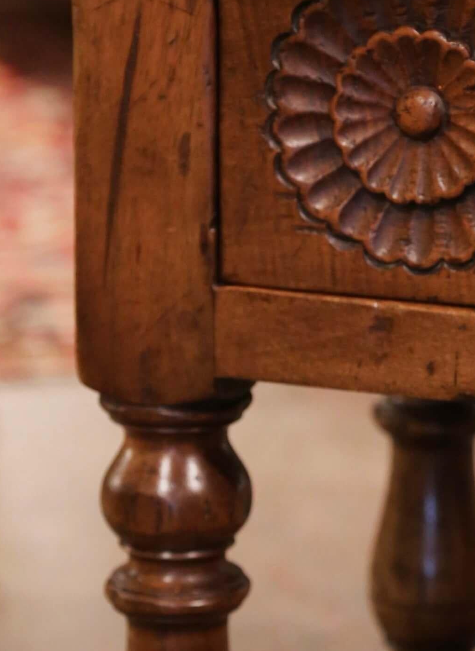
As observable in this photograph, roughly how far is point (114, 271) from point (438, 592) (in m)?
0.85

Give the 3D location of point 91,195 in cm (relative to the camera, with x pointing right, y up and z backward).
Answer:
(-7, 6, -197)

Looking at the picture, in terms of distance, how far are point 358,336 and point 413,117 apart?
0.41 ft

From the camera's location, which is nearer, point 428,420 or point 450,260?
point 450,260

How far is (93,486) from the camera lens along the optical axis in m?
4.46

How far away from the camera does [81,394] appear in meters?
5.01

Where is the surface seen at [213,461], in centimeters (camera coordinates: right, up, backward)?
(-1, -7, -203)

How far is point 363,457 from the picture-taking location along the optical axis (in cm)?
466

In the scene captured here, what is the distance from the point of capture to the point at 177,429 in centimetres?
201

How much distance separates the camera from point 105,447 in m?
4.70

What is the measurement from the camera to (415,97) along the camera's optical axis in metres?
1.81

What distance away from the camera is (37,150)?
710cm

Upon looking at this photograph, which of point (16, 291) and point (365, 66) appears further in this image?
point (16, 291)

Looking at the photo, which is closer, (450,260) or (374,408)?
(450,260)

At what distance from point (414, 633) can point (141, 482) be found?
2.69ft

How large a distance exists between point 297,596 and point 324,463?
0.71 metres

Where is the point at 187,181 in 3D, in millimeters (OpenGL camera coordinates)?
(-24, 68, -1915)

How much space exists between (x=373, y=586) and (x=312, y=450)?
1.87 m

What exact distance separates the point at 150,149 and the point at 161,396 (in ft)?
0.43

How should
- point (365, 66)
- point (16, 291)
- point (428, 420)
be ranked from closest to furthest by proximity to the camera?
point (365, 66) → point (428, 420) → point (16, 291)

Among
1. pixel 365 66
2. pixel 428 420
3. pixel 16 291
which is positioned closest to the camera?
pixel 365 66

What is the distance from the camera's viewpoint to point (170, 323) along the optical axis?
1.95 m

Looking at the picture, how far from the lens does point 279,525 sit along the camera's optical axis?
168 inches
